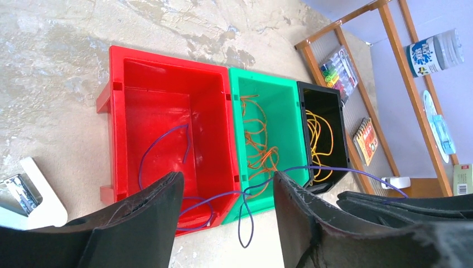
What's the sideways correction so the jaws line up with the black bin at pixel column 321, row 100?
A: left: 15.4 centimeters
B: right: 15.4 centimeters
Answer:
B: right: 15.4 centimeters
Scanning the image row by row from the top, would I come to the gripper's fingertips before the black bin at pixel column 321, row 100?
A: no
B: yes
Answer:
A: no
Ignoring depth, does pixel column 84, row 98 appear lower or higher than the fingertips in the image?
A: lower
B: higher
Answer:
B: higher
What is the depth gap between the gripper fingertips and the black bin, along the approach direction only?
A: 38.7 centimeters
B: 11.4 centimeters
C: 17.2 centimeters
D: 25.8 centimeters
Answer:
D: 25.8 centimeters
